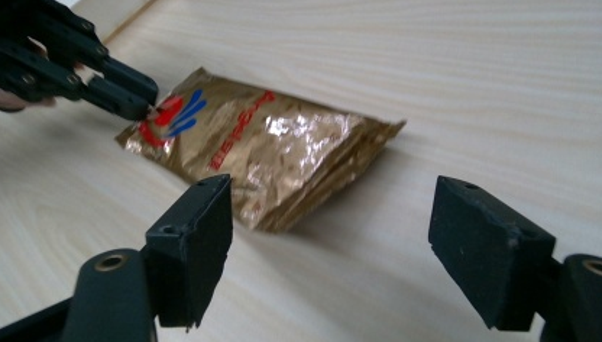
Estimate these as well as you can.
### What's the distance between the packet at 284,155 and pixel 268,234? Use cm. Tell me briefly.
Around 4.7 cm.

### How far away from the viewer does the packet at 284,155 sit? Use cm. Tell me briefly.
Somewhere near 18.1 cm.

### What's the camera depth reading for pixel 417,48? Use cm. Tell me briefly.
About 23.1 cm.

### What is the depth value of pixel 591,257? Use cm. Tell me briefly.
About 6.3 cm from the camera.

